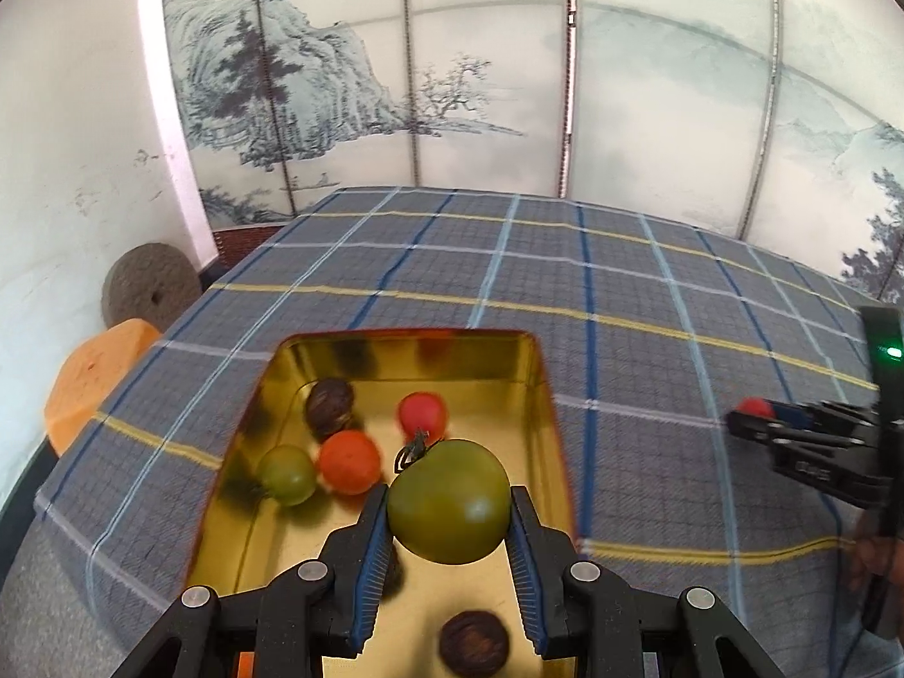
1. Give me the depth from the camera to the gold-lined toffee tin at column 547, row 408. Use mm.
217 millimetres.
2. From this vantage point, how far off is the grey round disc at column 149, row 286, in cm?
118.0 centimetres.
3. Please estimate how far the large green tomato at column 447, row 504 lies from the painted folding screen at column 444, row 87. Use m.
1.133 metres.
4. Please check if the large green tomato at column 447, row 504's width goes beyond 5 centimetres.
No.
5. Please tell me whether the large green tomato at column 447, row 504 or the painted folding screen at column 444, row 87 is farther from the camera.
The painted folding screen.
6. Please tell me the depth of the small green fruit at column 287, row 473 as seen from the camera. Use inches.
8.1 inches.
